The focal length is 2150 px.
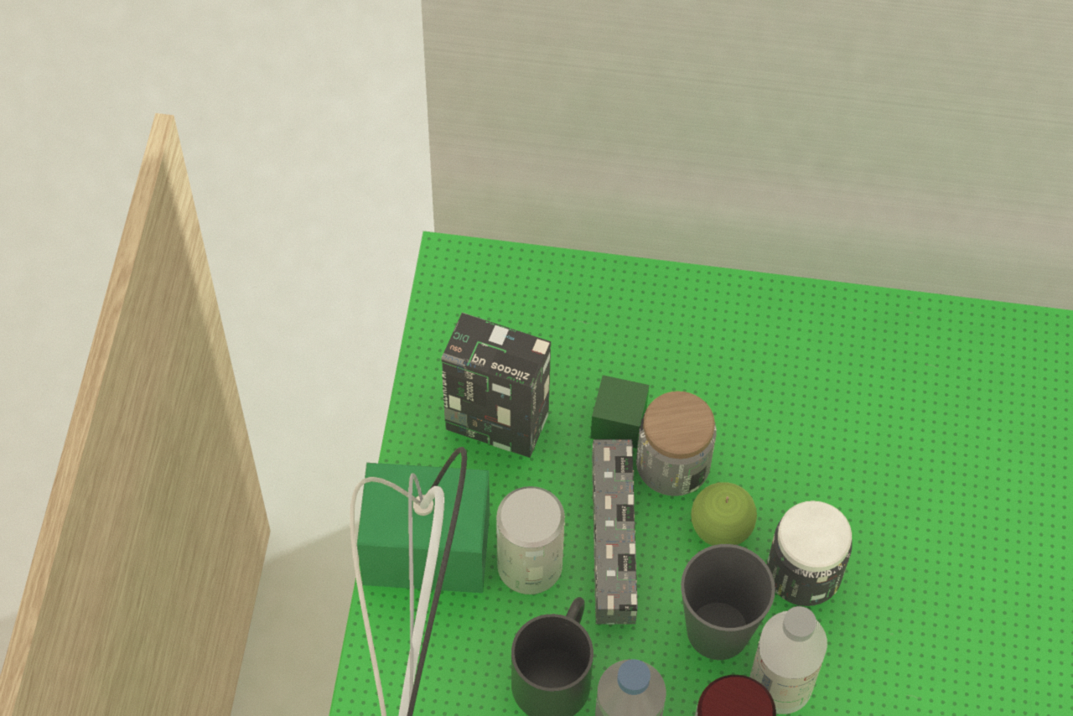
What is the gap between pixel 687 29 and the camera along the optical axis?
2.187 metres

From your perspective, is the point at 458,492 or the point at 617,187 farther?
the point at 617,187

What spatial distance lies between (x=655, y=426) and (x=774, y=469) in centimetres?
16.3

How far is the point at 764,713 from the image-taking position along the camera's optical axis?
6.553 feet

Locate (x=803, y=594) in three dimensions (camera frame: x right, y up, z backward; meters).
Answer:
(0.266, -0.235, -2.137)

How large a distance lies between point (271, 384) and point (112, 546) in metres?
1.081

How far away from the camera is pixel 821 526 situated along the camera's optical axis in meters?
2.105

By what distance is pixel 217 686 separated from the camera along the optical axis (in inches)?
115.12

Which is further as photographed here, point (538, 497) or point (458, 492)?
point (538, 497)

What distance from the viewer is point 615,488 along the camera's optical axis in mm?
2187

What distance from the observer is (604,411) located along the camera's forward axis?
2219mm

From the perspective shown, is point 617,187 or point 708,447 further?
point 617,187

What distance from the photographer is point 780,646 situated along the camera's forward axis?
2.007 meters

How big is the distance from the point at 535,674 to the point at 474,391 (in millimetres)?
288

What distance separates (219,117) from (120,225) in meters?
0.256

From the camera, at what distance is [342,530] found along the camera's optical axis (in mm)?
3193

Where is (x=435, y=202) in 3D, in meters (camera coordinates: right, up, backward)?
(-0.119, 0.183, -2.532)

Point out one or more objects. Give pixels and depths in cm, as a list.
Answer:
- block [619, 410]: 222.0 cm
- cup [725, 599]: 215.8 cm
